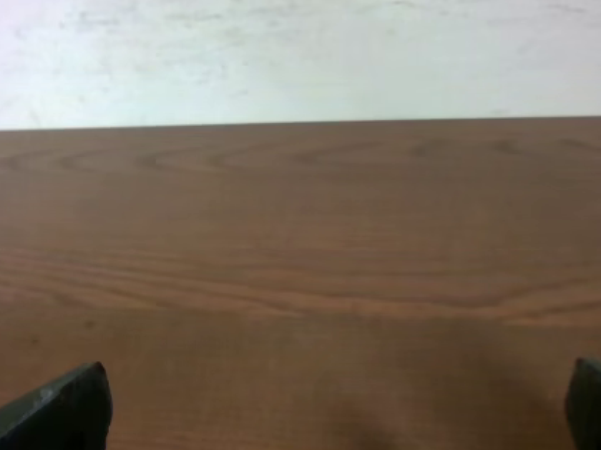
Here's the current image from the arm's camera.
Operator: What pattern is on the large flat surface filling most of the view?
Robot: Wood grain
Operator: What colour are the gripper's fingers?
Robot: The gripper's fingers are black.
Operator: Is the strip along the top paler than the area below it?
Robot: Yes, it's paler.
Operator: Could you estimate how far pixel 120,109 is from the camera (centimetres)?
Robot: 68.2 cm.
